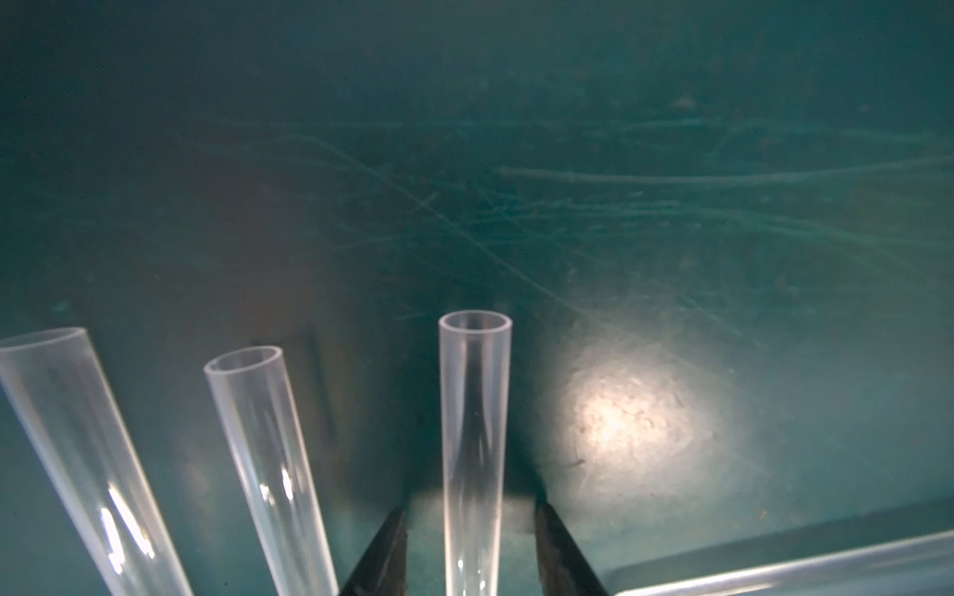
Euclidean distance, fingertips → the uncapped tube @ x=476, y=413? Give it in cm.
I estimate 3.3 cm.
